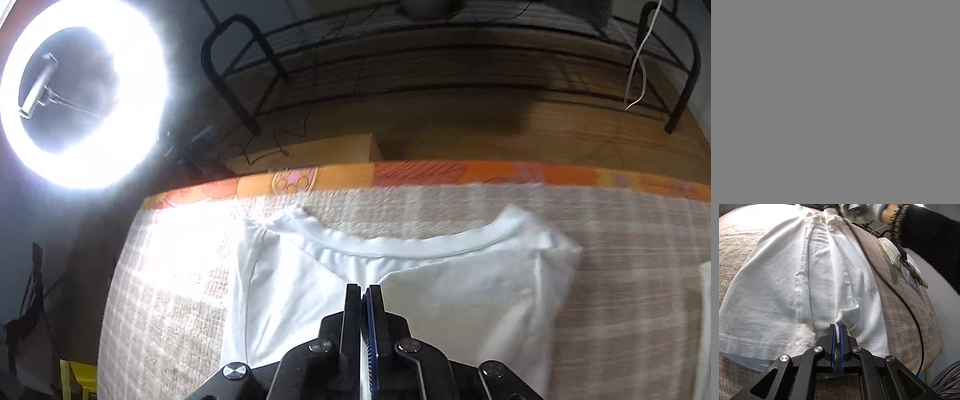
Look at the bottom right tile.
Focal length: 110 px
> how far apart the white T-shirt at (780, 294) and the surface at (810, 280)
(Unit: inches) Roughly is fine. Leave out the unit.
2
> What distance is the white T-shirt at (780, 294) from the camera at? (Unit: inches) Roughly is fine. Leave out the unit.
5
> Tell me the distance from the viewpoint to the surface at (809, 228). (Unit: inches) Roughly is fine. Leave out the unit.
9
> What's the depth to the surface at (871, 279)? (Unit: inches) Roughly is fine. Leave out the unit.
8
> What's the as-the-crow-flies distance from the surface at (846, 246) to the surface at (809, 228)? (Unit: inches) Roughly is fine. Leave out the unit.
4
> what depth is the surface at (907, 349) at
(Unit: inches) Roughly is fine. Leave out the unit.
7
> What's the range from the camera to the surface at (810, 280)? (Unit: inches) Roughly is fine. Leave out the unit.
6
